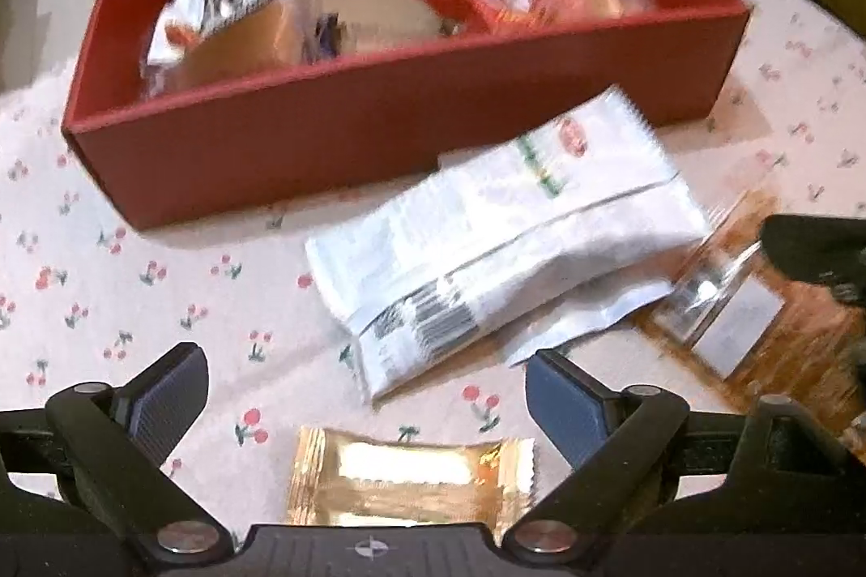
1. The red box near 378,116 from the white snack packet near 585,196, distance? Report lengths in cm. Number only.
8.4
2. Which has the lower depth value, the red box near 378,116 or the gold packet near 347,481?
gold packet
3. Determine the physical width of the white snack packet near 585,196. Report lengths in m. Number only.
0.060
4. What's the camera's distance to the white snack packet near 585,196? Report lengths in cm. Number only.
20.8
